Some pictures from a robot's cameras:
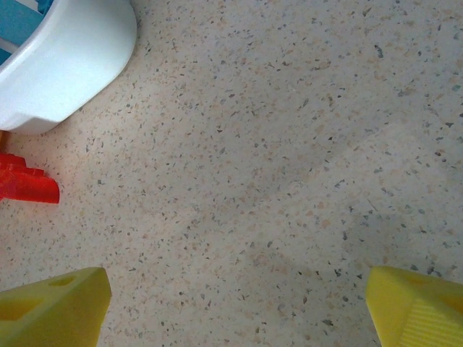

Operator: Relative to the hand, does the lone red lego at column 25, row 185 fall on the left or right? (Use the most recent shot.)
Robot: Left.
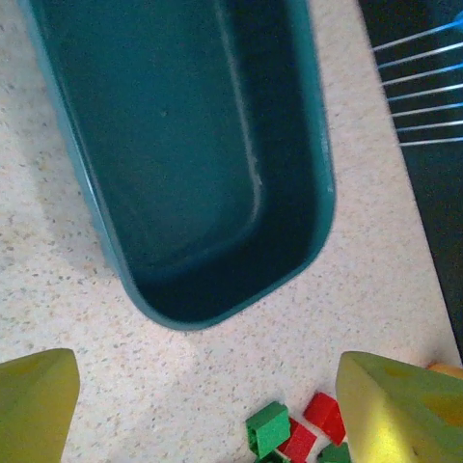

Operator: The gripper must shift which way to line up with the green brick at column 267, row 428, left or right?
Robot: Right.
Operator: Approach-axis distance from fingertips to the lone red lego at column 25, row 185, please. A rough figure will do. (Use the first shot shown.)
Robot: 4 inches.
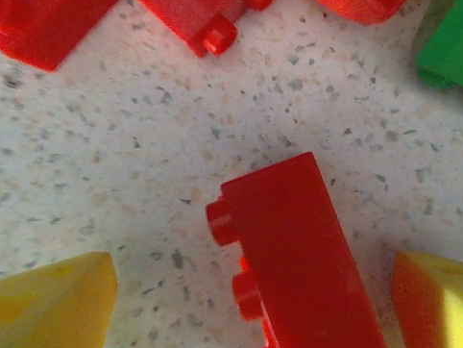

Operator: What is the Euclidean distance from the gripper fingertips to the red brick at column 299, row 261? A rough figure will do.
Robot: 1 inch.
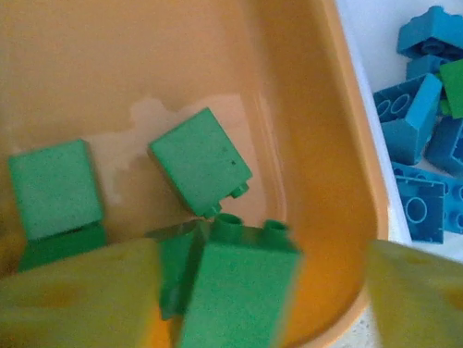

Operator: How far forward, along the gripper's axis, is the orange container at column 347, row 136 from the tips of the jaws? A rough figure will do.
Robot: 3 inches.
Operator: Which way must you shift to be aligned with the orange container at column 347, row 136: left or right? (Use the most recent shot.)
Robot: Right.
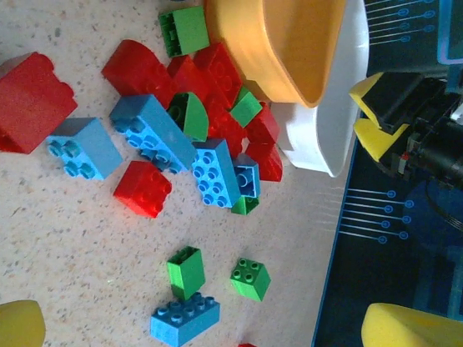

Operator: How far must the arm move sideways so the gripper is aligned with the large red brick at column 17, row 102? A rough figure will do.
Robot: 3 inches left.
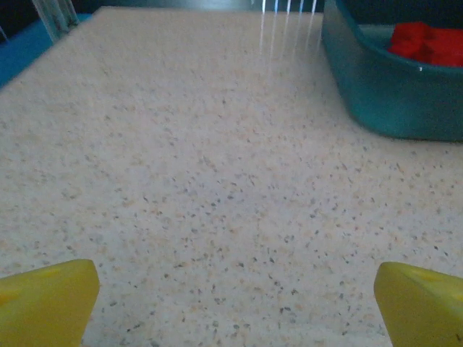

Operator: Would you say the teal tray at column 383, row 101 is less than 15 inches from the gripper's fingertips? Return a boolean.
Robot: True
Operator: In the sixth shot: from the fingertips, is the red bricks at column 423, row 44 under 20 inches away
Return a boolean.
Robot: True
